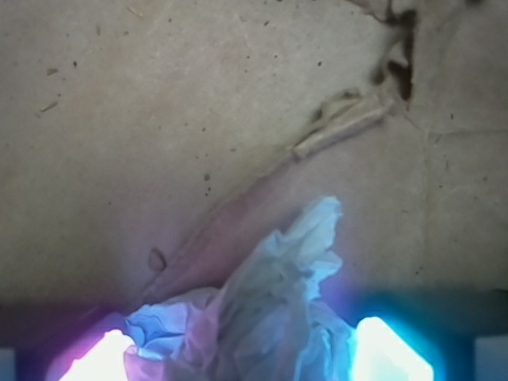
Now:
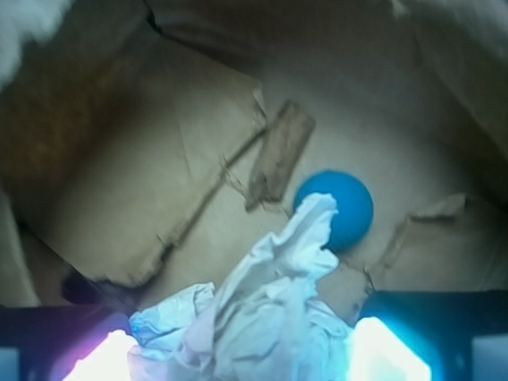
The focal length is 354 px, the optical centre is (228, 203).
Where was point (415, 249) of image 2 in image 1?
out of view
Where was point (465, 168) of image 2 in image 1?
out of view
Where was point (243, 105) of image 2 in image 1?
out of view
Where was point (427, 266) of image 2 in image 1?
out of view
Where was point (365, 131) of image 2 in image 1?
out of view
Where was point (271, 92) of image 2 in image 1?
out of view
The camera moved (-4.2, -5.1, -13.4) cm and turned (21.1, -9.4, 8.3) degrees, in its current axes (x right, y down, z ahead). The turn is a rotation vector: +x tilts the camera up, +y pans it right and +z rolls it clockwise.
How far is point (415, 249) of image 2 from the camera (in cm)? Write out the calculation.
In image 1: out of view, so can't triangulate
Depth ≈ 18.7 cm
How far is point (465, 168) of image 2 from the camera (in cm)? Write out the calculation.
In image 1: out of view, so can't triangulate
Depth ≈ 19.0 cm
